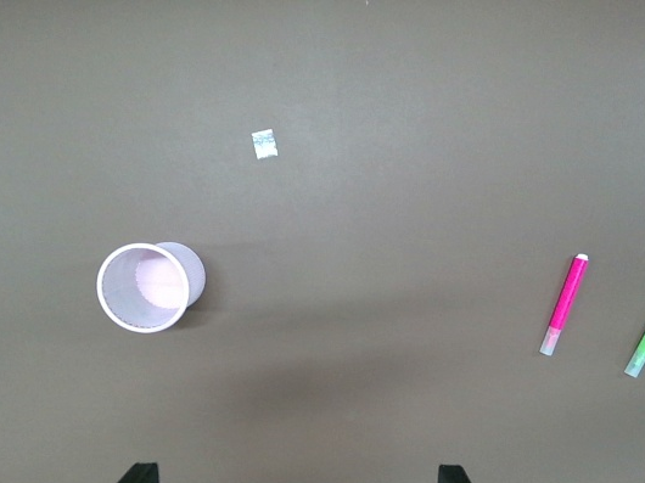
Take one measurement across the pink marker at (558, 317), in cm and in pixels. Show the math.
Physical size ≈ 13.3 cm
Endpoints: (545, 354), (583, 254)
Size in pixels = sqrt((583 - 545)^2 + (354 - 254)^2) = 107 px
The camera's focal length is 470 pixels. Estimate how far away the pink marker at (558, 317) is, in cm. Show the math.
Distance from the camera = focal length * physical size / size in pixels = 470 * 13.3 / 107 = 58.4 cm
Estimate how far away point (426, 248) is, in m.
0.57
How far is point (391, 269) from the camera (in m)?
0.57
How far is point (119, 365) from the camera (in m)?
0.58
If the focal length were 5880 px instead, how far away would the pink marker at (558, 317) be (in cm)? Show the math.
Distance from the camera = focal length * physical size / size in pixels = 5880 * 13.3 / 107 = 730.9 cm
